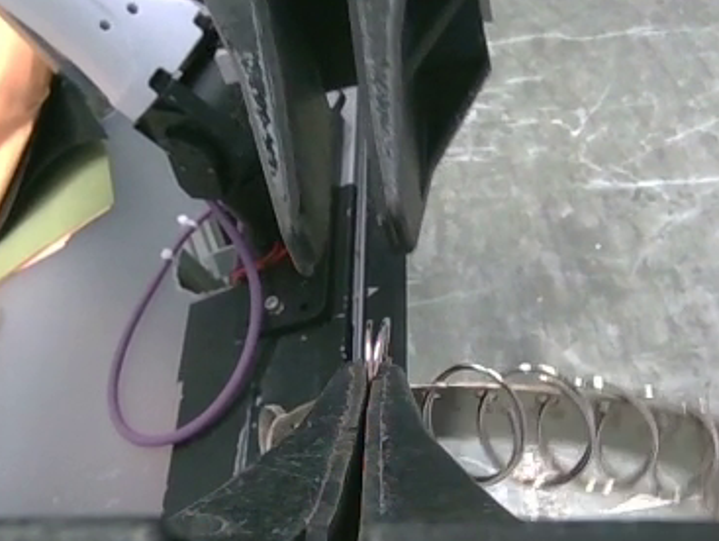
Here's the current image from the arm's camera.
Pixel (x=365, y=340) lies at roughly 465 mm from the camera.
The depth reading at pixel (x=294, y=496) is 83 mm.
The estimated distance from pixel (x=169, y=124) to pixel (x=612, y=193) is 258 mm.
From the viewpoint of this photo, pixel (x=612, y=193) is 442 mm away.
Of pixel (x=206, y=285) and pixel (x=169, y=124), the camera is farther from pixel (x=206, y=285).
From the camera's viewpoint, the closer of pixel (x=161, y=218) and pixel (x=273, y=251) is pixel (x=273, y=251).
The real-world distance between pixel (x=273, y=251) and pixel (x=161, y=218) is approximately 156 mm.
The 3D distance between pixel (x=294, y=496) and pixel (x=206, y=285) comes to 484 mm.
